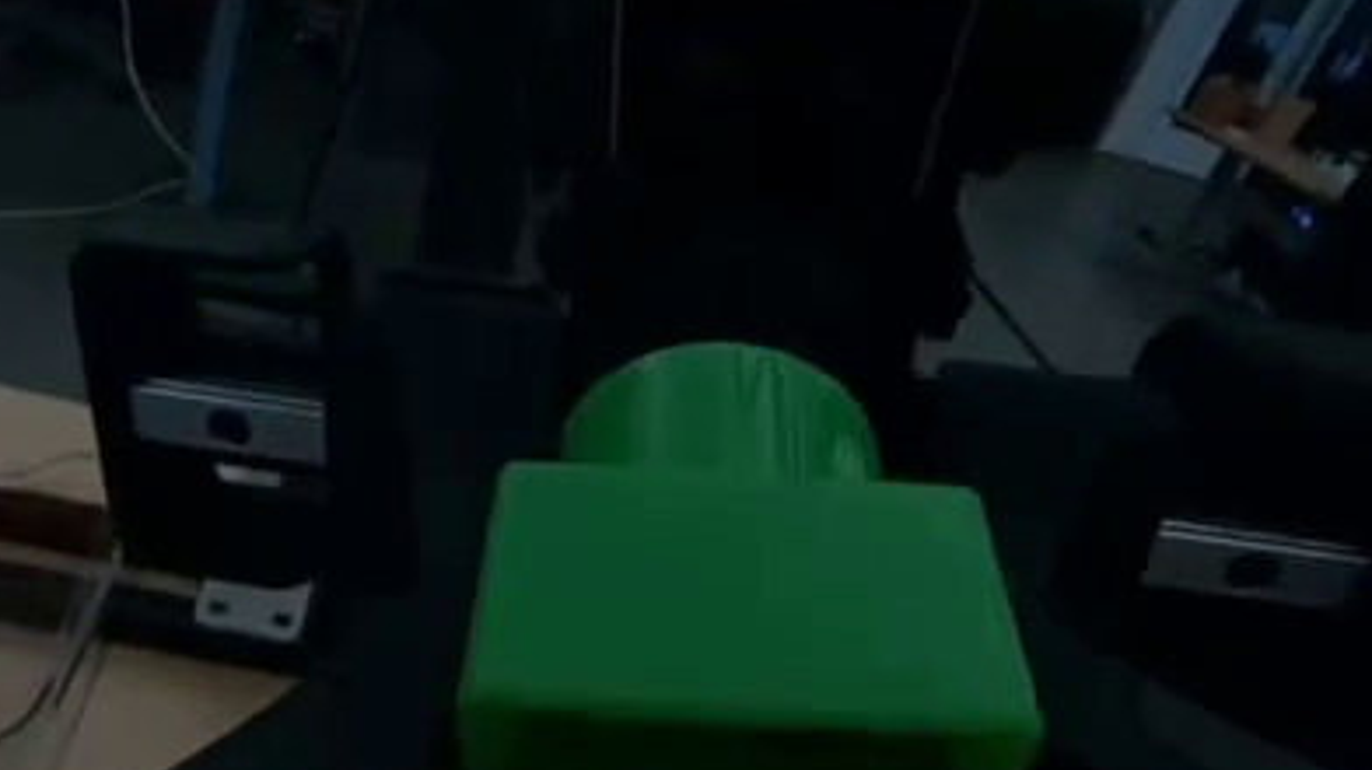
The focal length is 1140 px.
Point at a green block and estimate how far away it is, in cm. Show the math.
Position in the image: (747, 708)
Endpoints: (463, 742), (1037, 742)
Apparent span = 1037 - 463 = 574 px
Real span ≈ 3.6 cm
Depth = focal length × real span / apparent span = 1140 × 3.6 / 574 = 7.1 cm
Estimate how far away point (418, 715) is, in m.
0.070
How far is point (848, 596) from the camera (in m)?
0.075
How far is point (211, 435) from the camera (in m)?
0.165
